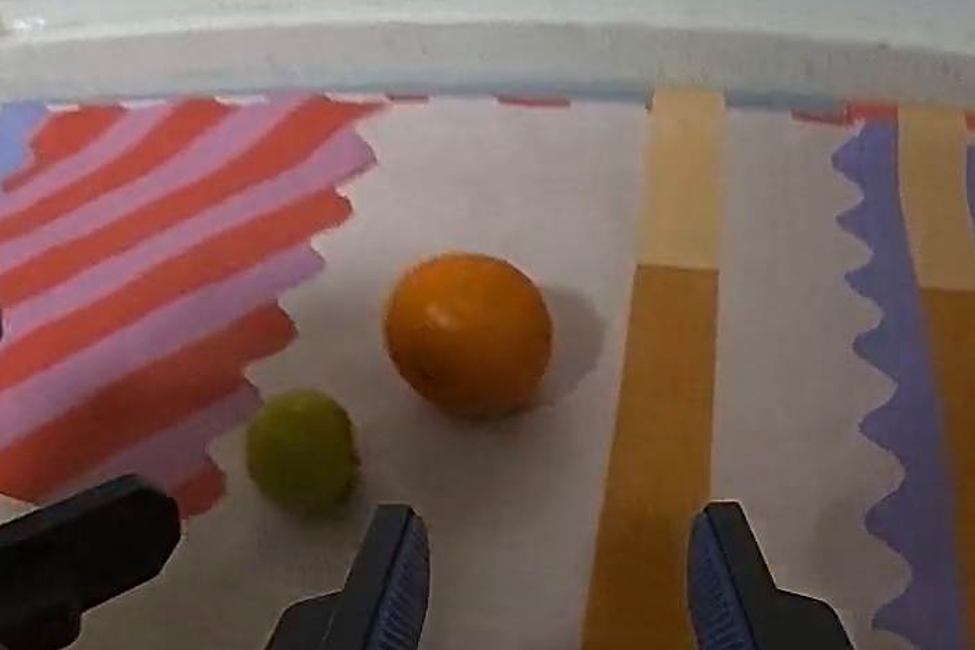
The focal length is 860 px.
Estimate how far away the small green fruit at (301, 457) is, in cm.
20.3
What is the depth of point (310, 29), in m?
0.304
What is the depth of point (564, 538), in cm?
19.3
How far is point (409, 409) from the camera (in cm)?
22.2
